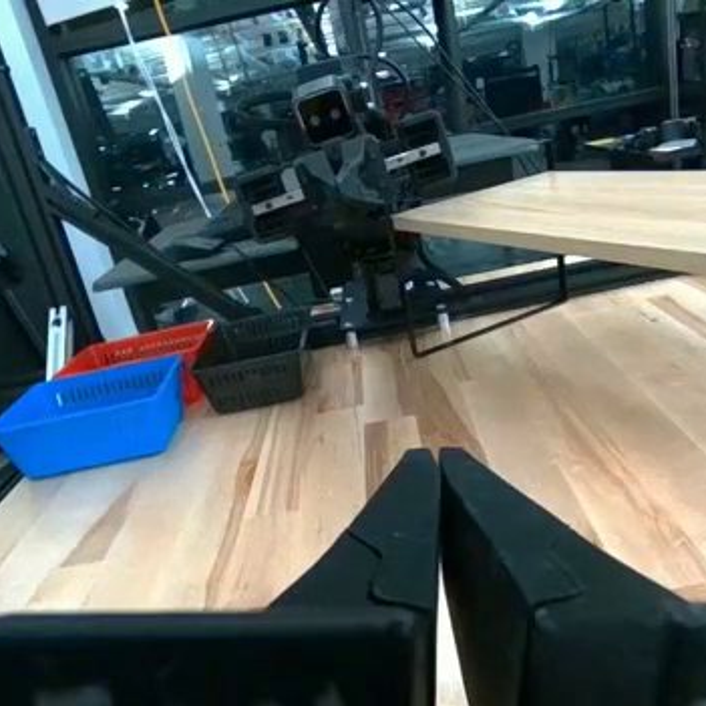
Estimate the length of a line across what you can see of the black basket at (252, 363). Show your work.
Physical size: about 10.5 cm
Edges: (196, 374), (304, 352)
Apparent size = sqrt((304 - 196)^2 + (374 - 352)^2) = 110 px
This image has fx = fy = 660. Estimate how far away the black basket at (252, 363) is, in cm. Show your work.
Depth = focal length * physical size / apparent size = 660 * 10.5 / 110 = 63.0 cm
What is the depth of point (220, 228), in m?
1.197
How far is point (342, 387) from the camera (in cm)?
64.1
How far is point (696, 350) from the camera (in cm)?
56.3
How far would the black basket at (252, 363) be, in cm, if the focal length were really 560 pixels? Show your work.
Depth = focal length * physical size / apparent size = 560 * 10.5 / 110 = 53.5 cm
